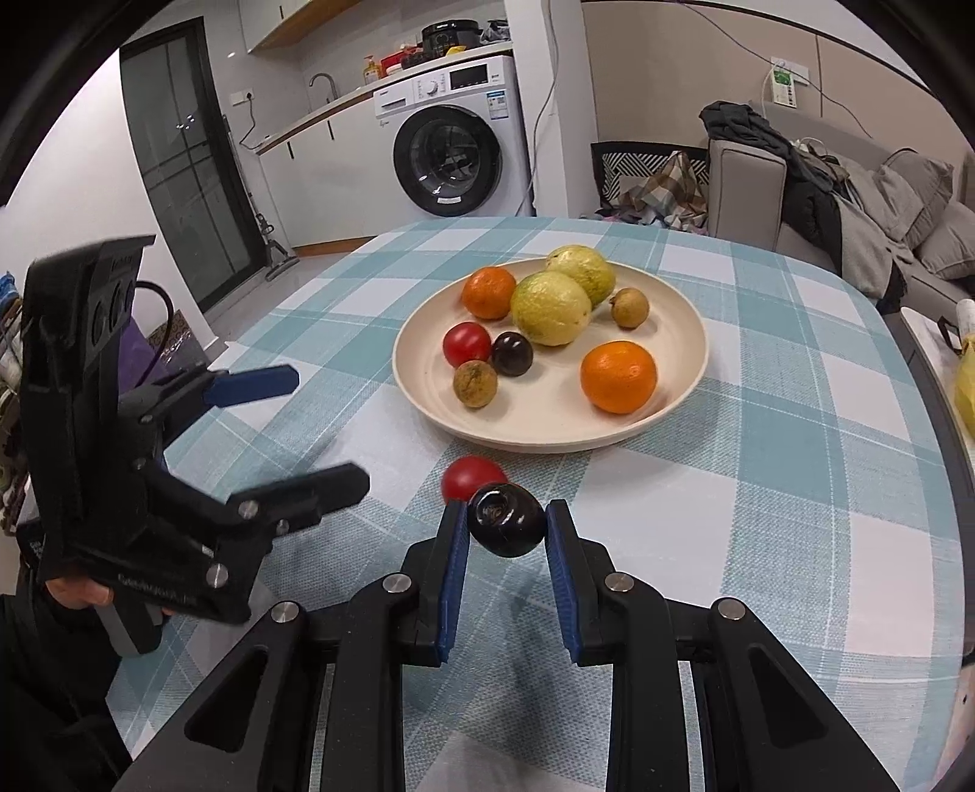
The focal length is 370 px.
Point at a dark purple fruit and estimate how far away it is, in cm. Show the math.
Position in the image: (506, 518)
Endpoints: (477, 491), (534, 547)
Size in the image = √((534 − 477)² + (547 − 491)²) = 80 px
Real size ≈ 2.7 cm
Depth = focal length × real size / size in the image = 370 × 2.7 / 80 = 12.5 cm
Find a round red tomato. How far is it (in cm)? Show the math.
Position in the image: (465, 342)
Endpoints: (443, 349), (490, 338)
Size in the image = √((490 − 443)² + (349 − 338)²) = 48 px
Real size ≈ 3.1 cm
Depth = focal length × real size / size in the image = 370 × 3.1 / 48 = 23.9 cm
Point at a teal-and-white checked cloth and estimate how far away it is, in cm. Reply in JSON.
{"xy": [793, 490], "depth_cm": 15.3}
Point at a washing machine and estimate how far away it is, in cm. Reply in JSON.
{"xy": [451, 125], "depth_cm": 110.1}
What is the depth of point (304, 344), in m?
0.32
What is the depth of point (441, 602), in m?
0.08
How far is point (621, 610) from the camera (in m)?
0.07
